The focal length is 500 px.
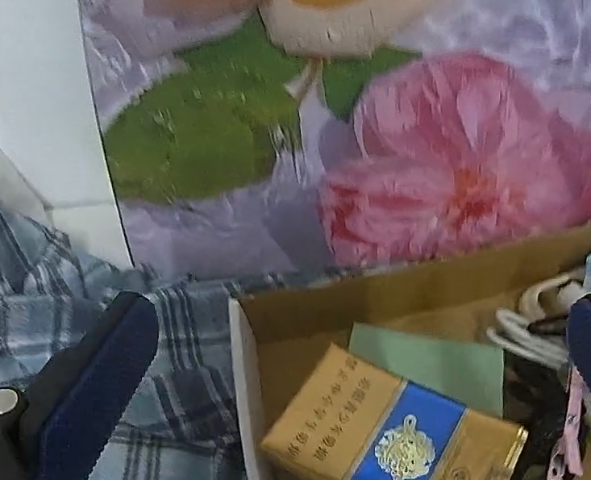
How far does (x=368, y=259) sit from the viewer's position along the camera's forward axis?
10.97 inches

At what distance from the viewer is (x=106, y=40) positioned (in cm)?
20.7

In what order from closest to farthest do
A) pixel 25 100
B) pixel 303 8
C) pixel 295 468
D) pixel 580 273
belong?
pixel 295 468, pixel 303 8, pixel 580 273, pixel 25 100

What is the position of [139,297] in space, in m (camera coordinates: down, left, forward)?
(0.014, 0.037, 0.112)

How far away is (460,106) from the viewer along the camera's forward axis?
23.0cm

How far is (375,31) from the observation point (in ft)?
0.69

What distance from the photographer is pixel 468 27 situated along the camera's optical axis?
20.7 cm

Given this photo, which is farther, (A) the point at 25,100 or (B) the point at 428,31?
(A) the point at 25,100

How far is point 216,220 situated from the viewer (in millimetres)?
262

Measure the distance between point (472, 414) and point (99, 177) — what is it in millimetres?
272

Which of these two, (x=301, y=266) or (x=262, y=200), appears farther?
(x=301, y=266)

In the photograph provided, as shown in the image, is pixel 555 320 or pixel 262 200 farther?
pixel 262 200

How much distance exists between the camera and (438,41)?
0.693 ft

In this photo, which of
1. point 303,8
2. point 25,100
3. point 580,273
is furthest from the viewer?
point 25,100

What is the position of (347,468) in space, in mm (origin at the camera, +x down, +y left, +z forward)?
(82, -16, 163)

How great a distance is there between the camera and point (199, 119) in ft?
0.76

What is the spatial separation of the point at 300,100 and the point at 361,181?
5.4cm

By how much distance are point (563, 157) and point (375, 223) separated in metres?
0.11

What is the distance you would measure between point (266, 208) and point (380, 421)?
12.8 cm

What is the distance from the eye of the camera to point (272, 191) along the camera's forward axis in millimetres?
253

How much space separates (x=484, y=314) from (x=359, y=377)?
96 millimetres

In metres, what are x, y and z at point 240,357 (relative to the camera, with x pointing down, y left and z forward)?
(0.048, 0.023, 0.198)

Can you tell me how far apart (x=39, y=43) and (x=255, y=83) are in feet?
0.46
